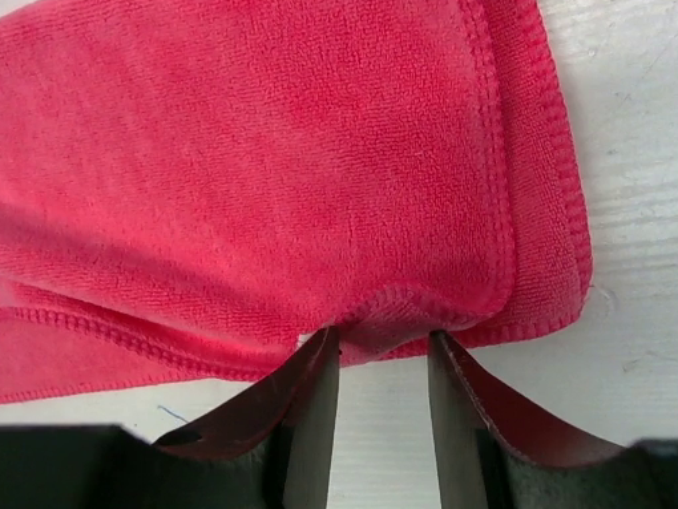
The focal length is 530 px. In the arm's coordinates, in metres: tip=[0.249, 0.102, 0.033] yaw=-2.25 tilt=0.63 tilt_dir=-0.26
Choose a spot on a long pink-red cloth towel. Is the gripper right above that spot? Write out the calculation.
Long pink-red cloth towel: at (224, 153)
Where the gripper would land: (392, 327)
Gap right in the image ≈ -0.057 m
Gap up in the image ≈ 0.050 m
Image right, in the arm's axes = (cos(yaw), sin(yaw)) = (cos(-2.25), sin(-2.25)) = (-0.628, -0.778)
Image up, in the arm's axes = (-sin(yaw), cos(yaw)) = (0.778, -0.628)
Move = gap right × image right + gap up × image up = -0.057 × (-0.628, -0.778) + 0.050 × (0.778, -0.628) = (0.075, 0.013) m
New position = tip + move = (0.249, 0.102) + (0.075, 0.013) = (0.324, 0.115) m
Length of the move = √(0.075² + 0.013²) = 0.076 m
Lined up (within 0.02 m)? 0.076 ≥ 0.02, so no
